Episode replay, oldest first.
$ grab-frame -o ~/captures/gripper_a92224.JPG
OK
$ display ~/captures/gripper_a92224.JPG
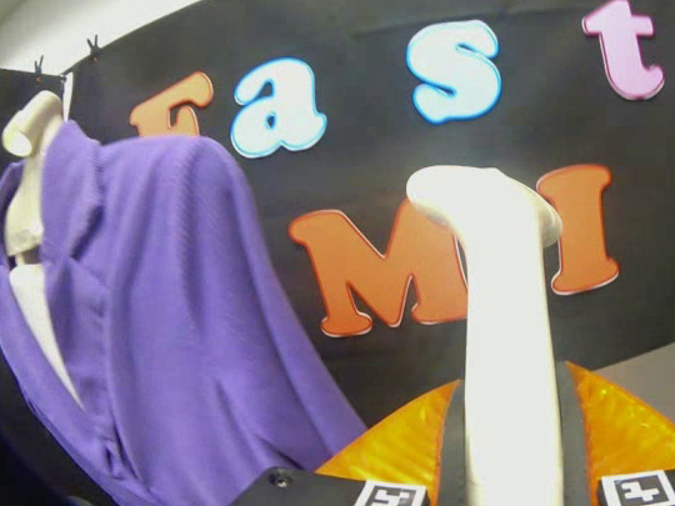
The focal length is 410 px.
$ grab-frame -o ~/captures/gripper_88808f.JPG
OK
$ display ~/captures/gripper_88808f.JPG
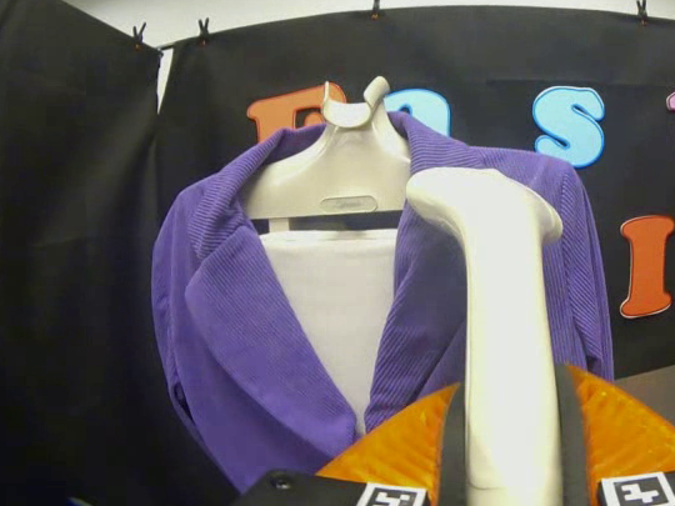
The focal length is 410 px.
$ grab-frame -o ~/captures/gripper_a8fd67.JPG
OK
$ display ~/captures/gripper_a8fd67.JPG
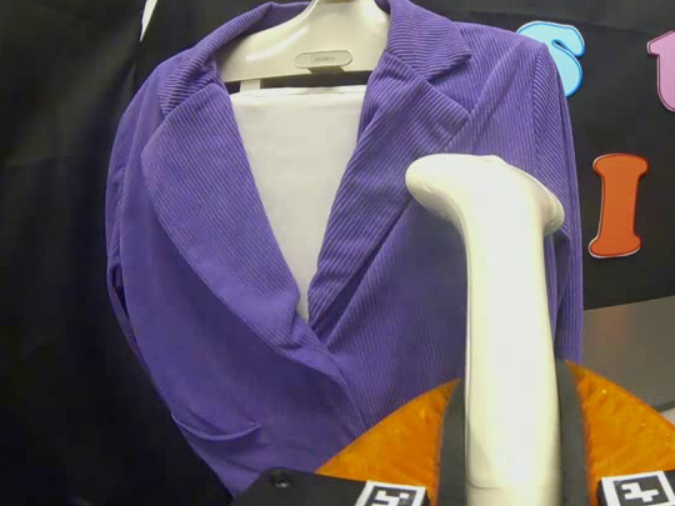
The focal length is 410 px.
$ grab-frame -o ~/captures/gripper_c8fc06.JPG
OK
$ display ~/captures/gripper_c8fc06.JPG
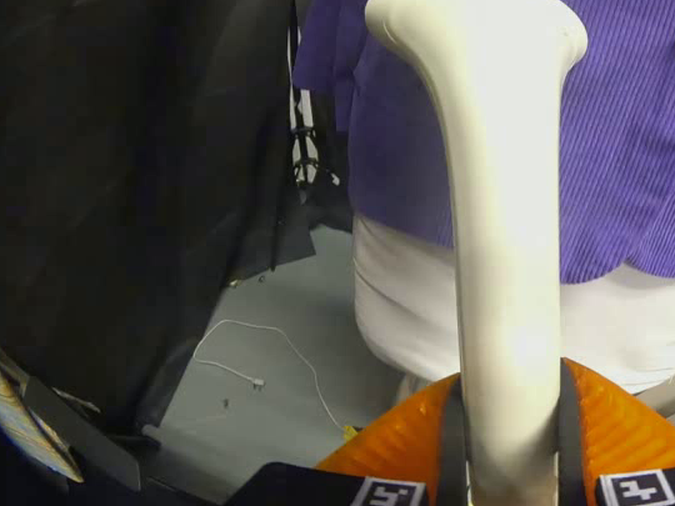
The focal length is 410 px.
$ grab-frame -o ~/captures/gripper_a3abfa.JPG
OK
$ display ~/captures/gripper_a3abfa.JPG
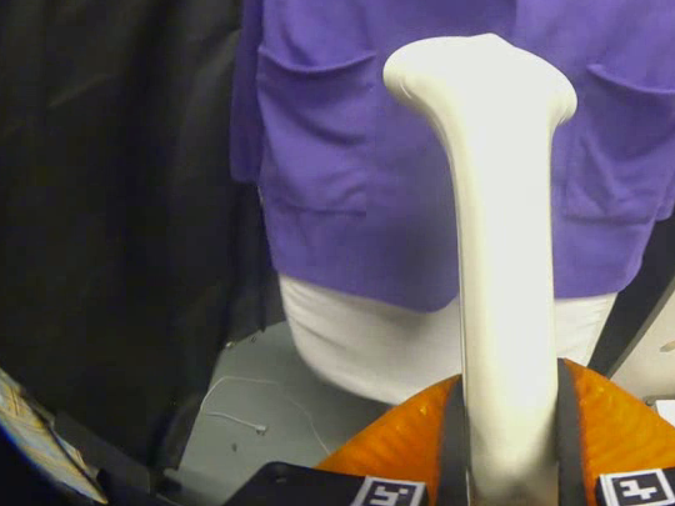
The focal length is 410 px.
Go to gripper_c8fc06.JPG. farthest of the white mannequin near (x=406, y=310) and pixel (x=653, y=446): the white mannequin near (x=406, y=310)
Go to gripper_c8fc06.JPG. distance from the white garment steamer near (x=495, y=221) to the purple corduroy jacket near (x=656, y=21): 7 inches
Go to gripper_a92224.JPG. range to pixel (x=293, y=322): 11 inches
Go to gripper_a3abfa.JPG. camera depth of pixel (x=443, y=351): 16 inches
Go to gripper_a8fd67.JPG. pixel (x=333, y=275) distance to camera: 12 inches
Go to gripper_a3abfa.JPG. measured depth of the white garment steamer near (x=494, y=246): 5 inches
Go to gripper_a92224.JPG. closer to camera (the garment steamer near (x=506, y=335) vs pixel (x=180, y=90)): the garment steamer near (x=506, y=335)
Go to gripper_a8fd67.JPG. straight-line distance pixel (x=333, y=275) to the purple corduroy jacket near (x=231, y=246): 3 inches
